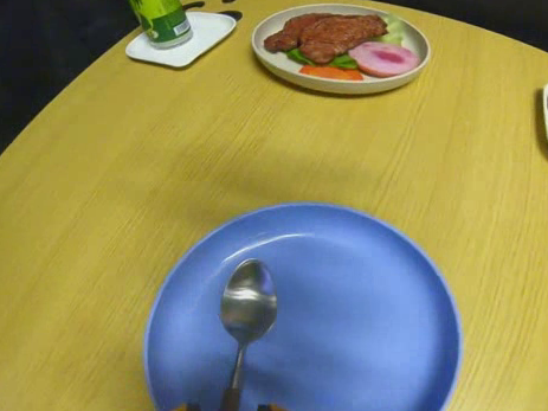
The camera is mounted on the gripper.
Depth-wise, the wooden table at (x=78, y=212) or the blue plate at (x=362, y=331): which comes first? -> the blue plate
Depth-wise, the spot at (x=204, y=341) or the spot at (x=223, y=79): which comes first? -> the spot at (x=204, y=341)
Depth-wise, the spot at (x=62, y=180) or the metal spoon at (x=246, y=303): which comes first? -> the metal spoon at (x=246, y=303)
Depth-wise, the spot at (x=44, y=404) or the spot at (x=348, y=114): which comes first? -> the spot at (x=44, y=404)
What's the length of the vector from the spot at (x=223, y=79) to the metal spoon at (x=246, y=303)? -> 316 millimeters
How far does the spot at (x=126, y=299) lie from the point of view of this shot? -> 279 millimeters
Depth reading at the spot at (x=297, y=235)? -> 279 millimeters
